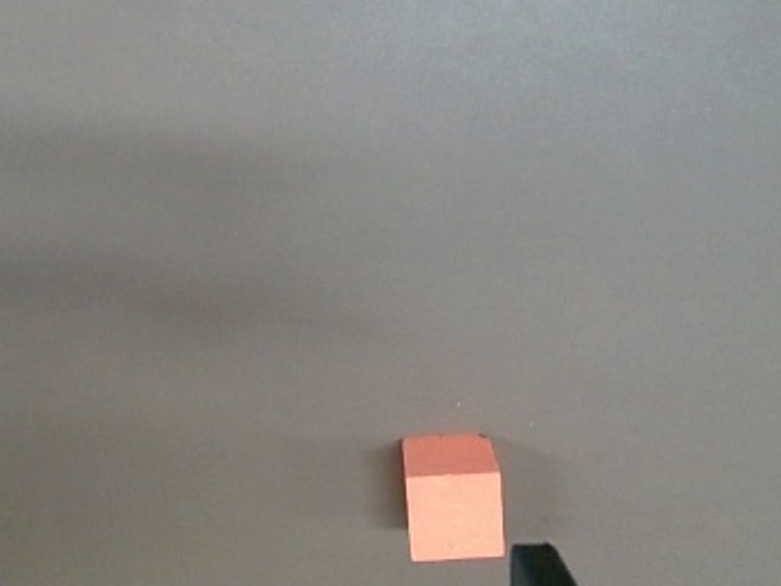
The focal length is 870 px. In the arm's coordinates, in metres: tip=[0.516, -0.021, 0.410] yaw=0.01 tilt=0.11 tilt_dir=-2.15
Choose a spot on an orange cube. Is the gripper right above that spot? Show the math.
Orange cube: at (452, 472)
Where the gripper would land: (331, 200)
Offset right in the picture ≈ 0.077 m
Offset up in the picture ≈ -0.169 m
Picture right, in the arm's axes = (cos(yaw), sin(yaw)) = (cos(0.01), sin(0.01)) = (1.000, 0.010)
Picture up, in the arm's axes = (-sin(yaw), cos(yaw)) = (-0.010, 1.000)
Move = offset right × picture right + offset up × picture up = 0.077 × (1.000, 0.010) + (-0.169) × (-0.010, 1.000) = (0.079, -0.168) m
Goal = tip + move = (0.516, -0.021) + (0.079, -0.168) = (0.595, -0.189) m
Length of the move = √(0.079² + (-0.168)²) = 0.186 m
Lined up (within 0.02 m)? 0.186 ≥ 0.02, so no
